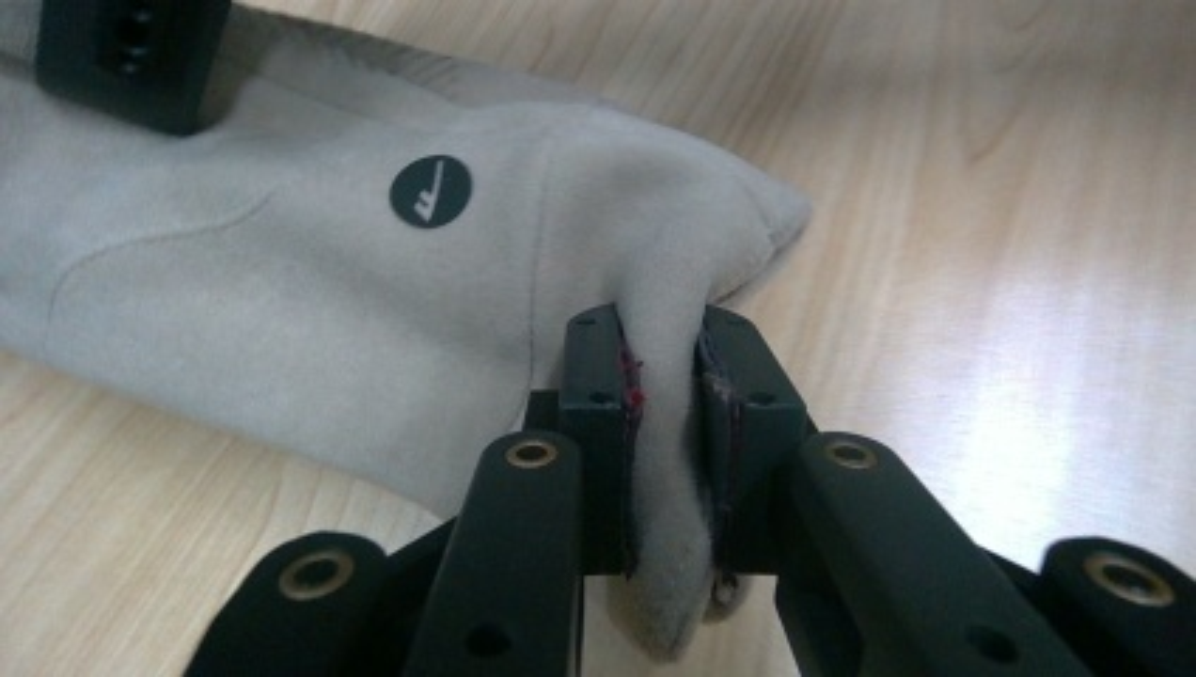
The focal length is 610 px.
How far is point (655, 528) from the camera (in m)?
0.09
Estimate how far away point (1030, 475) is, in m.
0.12
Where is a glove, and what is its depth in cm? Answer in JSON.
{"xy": [314, 272], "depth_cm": 13.5}
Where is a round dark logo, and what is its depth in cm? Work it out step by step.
Position in the image: (432, 181)
Edges: (390, 191), (469, 191)
Apparent span = 469 − 390 = 79 px
Real span ≈ 1.8 cm
Depth = focal length × real span ÷ apparent span = 610 × 1.8 ÷ 79 = 13.9 cm
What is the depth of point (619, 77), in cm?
18.7
